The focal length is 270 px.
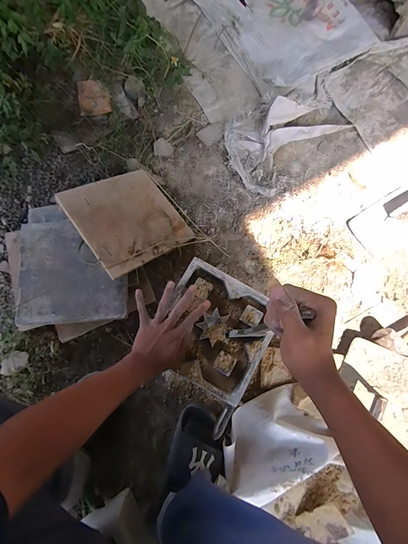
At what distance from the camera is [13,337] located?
0.65 m

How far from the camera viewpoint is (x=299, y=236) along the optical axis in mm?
743

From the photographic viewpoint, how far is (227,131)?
2.588 ft

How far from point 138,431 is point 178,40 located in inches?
44.72

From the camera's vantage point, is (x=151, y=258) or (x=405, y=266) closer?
(x=151, y=258)

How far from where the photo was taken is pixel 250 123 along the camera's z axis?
2.627 ft

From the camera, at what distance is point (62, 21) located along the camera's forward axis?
0.72 m

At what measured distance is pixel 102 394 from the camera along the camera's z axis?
1.271 feet

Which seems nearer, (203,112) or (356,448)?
(356,448)

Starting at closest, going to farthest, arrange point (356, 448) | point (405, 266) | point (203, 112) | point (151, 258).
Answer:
point (356, 448) < point (151, 258) < point (405, 266) < point (203, 112)

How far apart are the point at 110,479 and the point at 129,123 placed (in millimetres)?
918

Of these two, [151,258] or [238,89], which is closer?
[151,258]

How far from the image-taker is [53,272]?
0.64 m

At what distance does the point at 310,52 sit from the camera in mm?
851

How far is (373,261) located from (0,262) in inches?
38.65

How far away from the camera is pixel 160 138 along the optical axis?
2.579 feet

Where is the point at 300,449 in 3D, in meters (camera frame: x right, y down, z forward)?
(0.210, 0.386, 0.583)

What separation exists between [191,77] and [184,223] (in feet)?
1.56

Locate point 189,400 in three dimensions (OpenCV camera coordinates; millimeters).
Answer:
(-37, 316, 663)

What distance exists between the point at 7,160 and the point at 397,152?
3.673ft

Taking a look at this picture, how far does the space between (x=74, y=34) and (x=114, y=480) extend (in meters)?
1.13

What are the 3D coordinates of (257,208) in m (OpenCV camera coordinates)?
(0.153, -0.182, 0.763)

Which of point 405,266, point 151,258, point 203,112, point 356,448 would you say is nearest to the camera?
point 356,448
